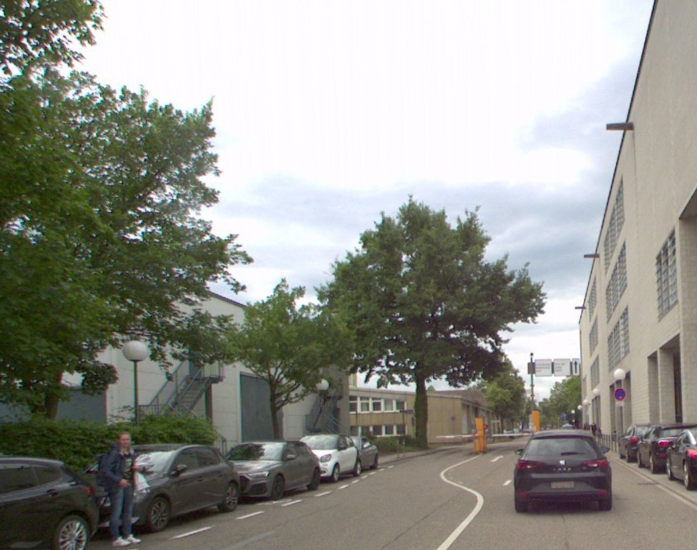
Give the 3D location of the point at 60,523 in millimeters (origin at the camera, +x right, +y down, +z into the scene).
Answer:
(-3543, 3197, 9460)

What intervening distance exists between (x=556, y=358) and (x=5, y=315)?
30.7m

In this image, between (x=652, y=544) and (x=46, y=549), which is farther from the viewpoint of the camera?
(x=46, y=549)

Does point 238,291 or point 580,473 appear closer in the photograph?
point 580,473

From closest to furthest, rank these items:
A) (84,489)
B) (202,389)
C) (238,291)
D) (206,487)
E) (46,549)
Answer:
(46,549) < (84,489) < (206,487) < (238,291) < (202,389)

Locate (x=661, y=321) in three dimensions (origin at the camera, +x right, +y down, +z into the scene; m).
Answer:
(13.50, 1.50, 26.46)

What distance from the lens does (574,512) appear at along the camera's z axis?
10.1 meters

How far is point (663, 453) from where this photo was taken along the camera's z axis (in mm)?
16203

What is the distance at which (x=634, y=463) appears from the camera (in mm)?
20767

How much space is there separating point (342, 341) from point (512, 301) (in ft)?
60.6

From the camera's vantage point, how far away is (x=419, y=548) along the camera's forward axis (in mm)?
7920

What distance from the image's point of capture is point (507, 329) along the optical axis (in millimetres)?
43404

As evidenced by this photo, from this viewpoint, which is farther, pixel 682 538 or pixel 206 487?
pixel 206 487

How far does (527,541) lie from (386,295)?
39.8 m

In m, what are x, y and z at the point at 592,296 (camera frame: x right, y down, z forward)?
(28.01, 1.41, 73.24)

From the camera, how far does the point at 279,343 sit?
99.5 ft

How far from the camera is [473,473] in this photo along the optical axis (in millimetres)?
20584

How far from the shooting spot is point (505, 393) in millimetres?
75212

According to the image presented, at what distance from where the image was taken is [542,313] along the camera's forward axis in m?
49.4

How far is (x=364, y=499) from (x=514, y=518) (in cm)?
538

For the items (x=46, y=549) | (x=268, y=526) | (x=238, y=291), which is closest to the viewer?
(x=46, y=549)

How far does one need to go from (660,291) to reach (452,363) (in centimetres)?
1874

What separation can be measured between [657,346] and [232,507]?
21018mm
